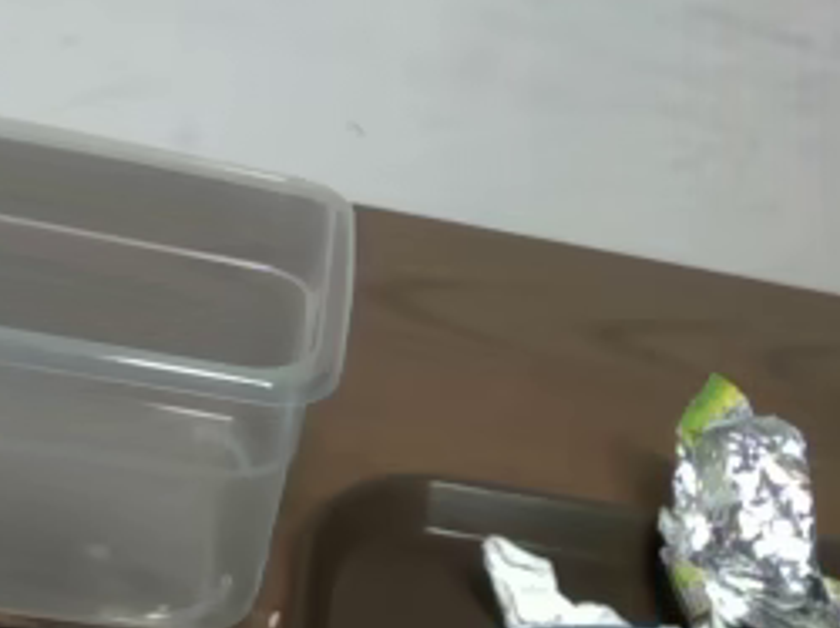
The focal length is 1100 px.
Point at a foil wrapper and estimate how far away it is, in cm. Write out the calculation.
Location: (744, 559)
Edge pixels: (668, 547), (816, 503)
Size in pixels = √((816 - 668)² + (547 - 503)²) = 154 px
Real size ≈ 5.4 cm
Depth = focal length · real size / size in pixels = 1100 · 5.4 / 154 = 38.6 cm
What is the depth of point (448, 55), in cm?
57.5
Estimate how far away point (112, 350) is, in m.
0.259
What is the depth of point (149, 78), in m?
0.571
